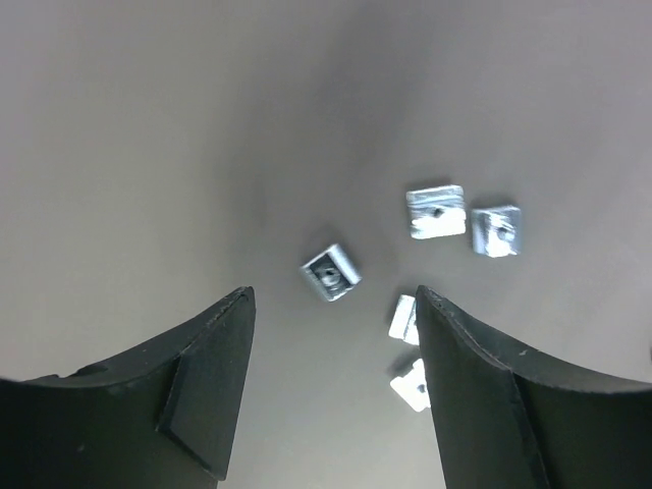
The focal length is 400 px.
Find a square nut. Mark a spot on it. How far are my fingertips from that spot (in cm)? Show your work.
Where the fingertips would meet: pixel (333, 296), depth ~ 14.9 cm
Square nut: pixel (331, 272), depth ~ 16.5 cm
Ahead = object depth - fingertip depth = 16.5 - 14.9 = 1.6 cm
Right of the fingertips ~ -0.1 cm
Down from the fingertips ~ -0.8 cm
Straight-line distance = sqrt(ahead**2 + right**2 + down**2) = sqrt(1.6**2 + (-0.1)**2 + (-0.8)**2) = 1.8 cm
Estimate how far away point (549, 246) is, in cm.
16.4
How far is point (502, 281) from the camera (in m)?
0.169
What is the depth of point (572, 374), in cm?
6.8
